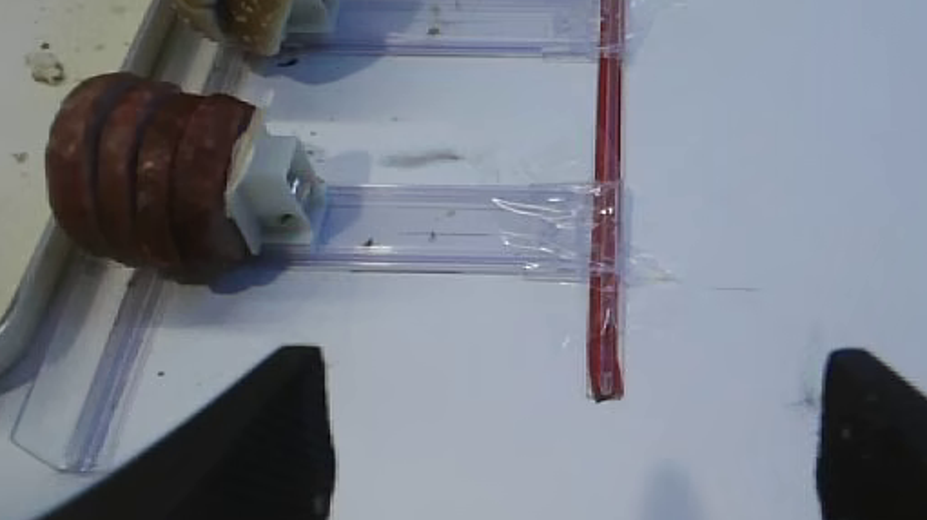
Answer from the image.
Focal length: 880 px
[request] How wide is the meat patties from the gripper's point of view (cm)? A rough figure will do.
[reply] 5
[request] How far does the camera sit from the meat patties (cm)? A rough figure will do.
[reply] 27
